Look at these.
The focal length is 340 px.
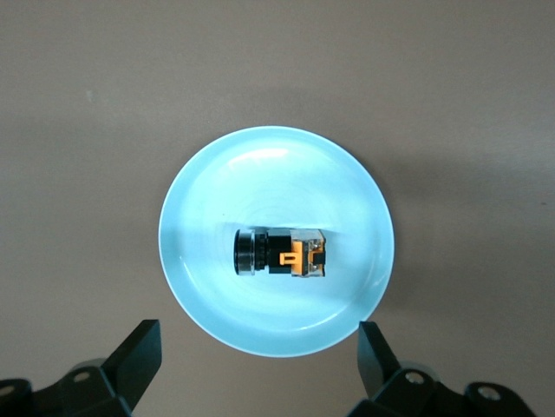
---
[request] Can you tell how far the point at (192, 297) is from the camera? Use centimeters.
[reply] 28.9
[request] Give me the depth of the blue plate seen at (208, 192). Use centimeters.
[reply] 27.4
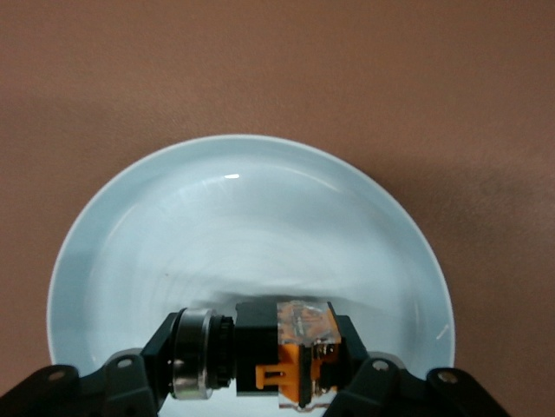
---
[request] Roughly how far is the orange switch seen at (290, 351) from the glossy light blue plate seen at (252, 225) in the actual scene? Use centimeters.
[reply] 5.9
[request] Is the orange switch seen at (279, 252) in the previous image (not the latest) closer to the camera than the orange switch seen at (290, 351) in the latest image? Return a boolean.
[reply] False
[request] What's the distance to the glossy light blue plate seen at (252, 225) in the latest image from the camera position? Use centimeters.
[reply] 15.7
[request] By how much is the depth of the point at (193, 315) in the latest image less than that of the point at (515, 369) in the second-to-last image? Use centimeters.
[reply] 13.5
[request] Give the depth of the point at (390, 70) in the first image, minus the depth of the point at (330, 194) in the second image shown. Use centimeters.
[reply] 9.8
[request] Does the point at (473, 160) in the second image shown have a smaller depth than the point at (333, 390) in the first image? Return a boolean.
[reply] True
